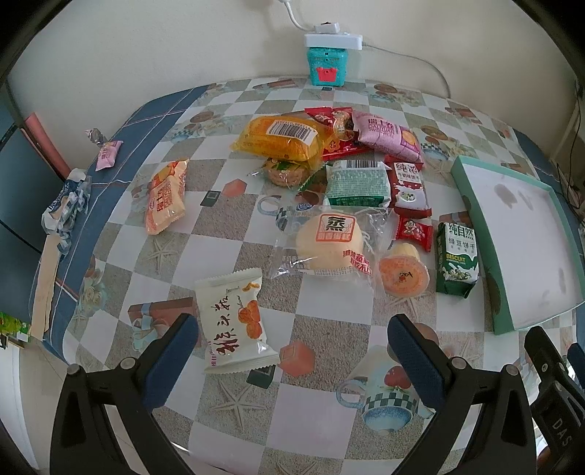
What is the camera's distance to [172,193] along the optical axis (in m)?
0.220

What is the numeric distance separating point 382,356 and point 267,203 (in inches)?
7.46

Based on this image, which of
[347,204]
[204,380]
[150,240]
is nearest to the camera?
[204,380]

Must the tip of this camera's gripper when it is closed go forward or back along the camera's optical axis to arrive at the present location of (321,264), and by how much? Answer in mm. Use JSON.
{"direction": "forward", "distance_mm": 40}

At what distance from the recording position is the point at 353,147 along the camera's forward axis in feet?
0.860

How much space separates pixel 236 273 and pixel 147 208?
0.476 feet

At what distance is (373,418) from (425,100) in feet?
1.794

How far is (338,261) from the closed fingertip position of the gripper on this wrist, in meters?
0.054

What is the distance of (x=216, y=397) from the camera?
155 mm

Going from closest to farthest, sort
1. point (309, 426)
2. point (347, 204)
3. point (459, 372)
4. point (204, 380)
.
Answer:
point (459, 372) → point (309, 426) → point (204, 380) → point (347, 204)

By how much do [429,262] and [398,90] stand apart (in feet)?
1.335

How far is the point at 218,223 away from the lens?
235mm

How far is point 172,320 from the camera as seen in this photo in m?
0.190

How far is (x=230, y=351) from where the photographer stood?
15.6cm

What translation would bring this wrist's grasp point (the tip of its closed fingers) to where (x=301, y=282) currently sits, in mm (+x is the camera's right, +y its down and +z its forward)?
(9, -7, 68)

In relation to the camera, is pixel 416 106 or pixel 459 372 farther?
pixel 416 106

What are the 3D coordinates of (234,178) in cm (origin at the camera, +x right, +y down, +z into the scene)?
(-7.1, -9.1, 26.4)

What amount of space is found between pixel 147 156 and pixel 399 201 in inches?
16.13

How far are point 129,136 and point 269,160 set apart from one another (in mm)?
433

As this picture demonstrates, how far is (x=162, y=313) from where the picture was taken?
0.637 feet

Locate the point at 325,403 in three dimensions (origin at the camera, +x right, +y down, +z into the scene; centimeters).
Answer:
(2.7, 12.1, 14.7)

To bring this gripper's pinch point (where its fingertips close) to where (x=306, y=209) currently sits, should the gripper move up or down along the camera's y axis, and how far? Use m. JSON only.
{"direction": "up", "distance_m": 0.070}

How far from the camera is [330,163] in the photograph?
0.256 meters

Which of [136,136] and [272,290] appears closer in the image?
[272,290]

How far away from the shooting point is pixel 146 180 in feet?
0.953

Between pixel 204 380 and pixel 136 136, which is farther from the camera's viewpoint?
pixel 136 136

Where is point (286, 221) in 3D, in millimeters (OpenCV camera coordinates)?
(-6, -30, 228)
